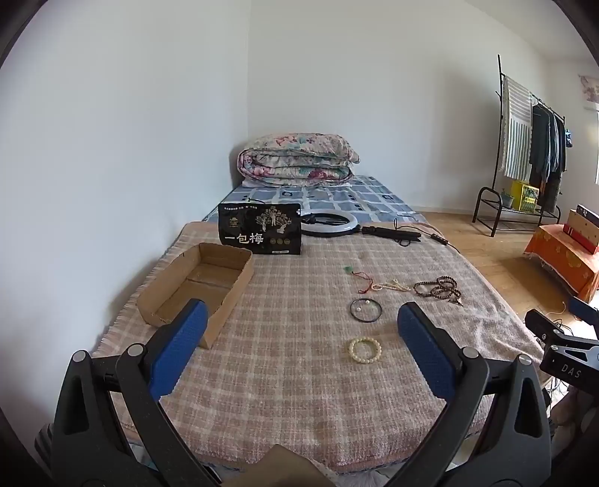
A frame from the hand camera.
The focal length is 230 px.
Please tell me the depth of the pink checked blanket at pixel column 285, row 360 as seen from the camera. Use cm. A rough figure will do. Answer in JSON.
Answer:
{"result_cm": 35}
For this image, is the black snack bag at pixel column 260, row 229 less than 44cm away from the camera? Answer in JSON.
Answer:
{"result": false}
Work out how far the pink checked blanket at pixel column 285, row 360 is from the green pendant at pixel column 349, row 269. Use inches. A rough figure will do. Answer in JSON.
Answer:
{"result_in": 12}
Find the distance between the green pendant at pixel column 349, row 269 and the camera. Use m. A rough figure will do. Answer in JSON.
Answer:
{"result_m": 0.59}
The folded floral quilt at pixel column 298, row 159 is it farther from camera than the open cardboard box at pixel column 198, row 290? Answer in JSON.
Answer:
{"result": true}
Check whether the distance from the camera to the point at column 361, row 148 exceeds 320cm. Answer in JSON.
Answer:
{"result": false}
